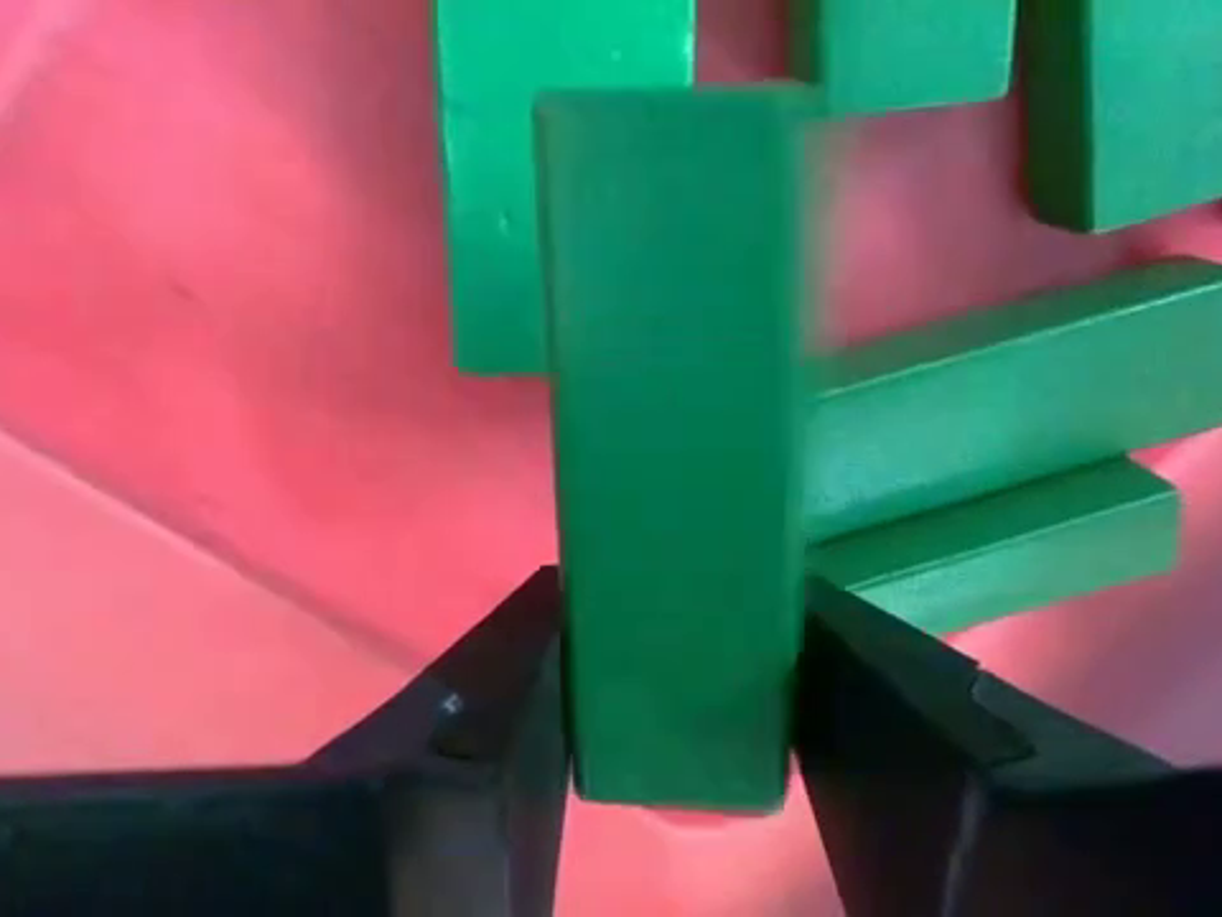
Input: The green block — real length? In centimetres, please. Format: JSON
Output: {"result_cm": 7.2}
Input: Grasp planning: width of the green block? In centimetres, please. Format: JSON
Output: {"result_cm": 2.4}
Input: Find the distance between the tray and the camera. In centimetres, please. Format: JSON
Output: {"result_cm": 12.1}
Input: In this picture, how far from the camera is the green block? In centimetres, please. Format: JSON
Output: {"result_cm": 7.9}
